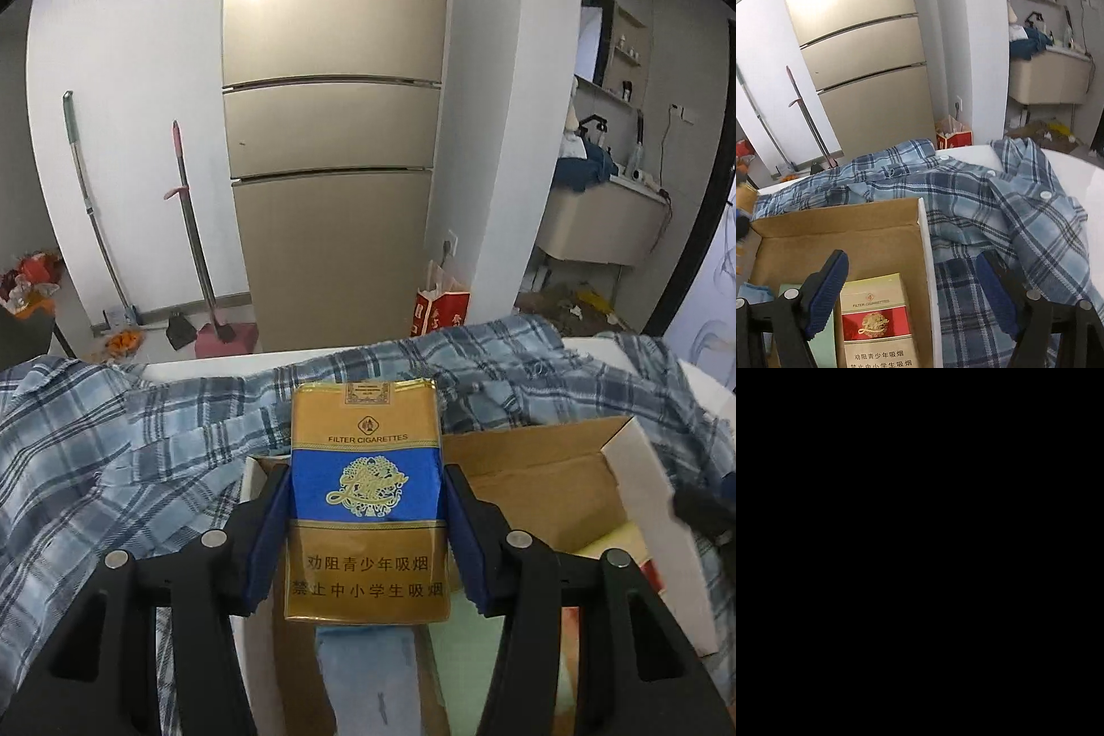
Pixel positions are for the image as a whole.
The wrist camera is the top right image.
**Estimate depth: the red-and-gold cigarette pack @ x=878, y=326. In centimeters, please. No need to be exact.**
12

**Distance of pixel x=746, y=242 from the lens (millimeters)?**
185

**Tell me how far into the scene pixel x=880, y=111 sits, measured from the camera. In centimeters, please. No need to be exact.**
94

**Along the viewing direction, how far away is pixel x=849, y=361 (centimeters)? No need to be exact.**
10

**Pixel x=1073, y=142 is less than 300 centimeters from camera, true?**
Yes

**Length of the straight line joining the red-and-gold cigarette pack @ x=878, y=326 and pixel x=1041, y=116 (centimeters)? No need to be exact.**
214

